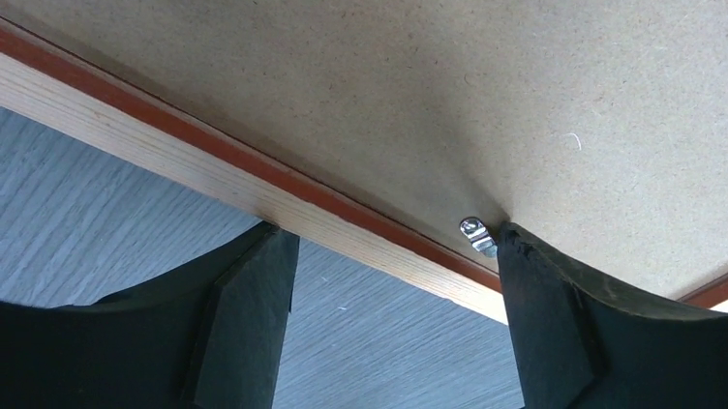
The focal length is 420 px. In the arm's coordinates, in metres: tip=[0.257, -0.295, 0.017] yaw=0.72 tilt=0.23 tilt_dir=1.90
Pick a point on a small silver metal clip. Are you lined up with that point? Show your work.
Small silver metal clip: pixel (476, 236)
Going straight down, the gripper lands at: (401, 228)
Error right in the image ≈ 0.027 m
Error up in the image ≈ -0.004 m
Image right, in the arm's axes = (cos(yaw), sin(yaw)) = (cos(0.72), sin(0.72)) = (0.752, 0.659)
Image up, in the arm's axes = (-sin(yaw), cos(yaw)) = (-0.659, 0.752)
Move = error right × image right + error up × image up = 0.027 × (0.752, 0.659) + (-0.004) × (-0.659, 0.752) = (0.023, 0.015) m
Target = tip + move = (0.257, -0.295) + (0.023, 0.015) = (0.280, -0.280) m
Length of the move = √(0.023² + 0.015²) = 0.027 m
Lined up (within 0.02 m)? 0.027 ≥ 0.02, so no
